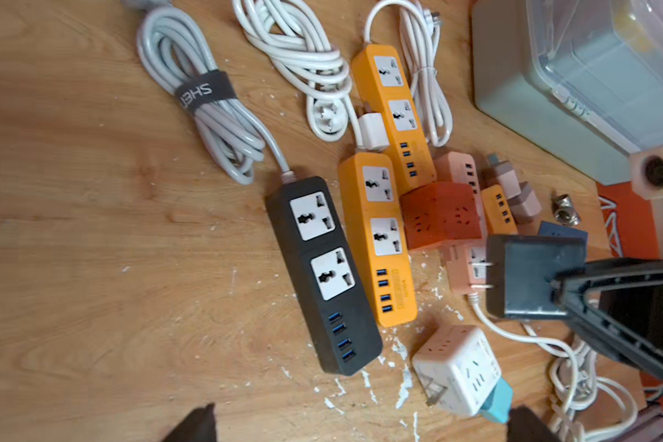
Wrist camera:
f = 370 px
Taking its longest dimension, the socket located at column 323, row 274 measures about 16 cm.
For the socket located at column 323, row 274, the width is 6 cm.
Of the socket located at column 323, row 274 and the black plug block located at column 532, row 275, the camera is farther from the socket.
